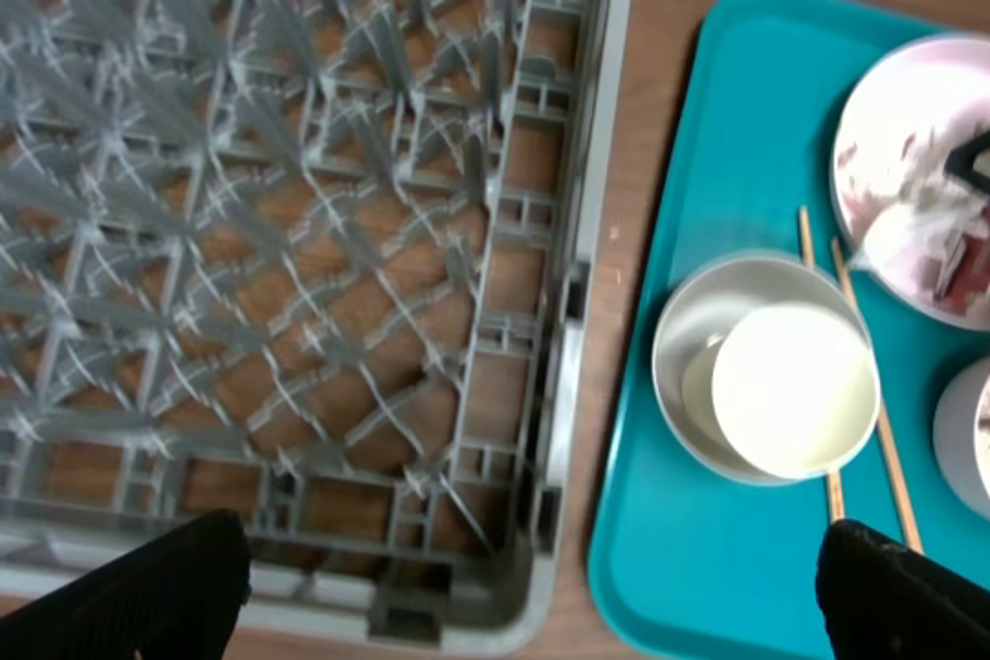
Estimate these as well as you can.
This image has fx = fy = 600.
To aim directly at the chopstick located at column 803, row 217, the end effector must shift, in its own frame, down.
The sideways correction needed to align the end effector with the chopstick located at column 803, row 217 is 167 mm to the right.
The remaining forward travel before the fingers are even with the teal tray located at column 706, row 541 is 183 mm.
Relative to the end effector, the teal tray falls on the right.
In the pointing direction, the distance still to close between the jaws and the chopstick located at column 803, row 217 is 291 mm.
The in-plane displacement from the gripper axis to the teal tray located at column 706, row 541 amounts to 99 mm to the right and 186 mm down.
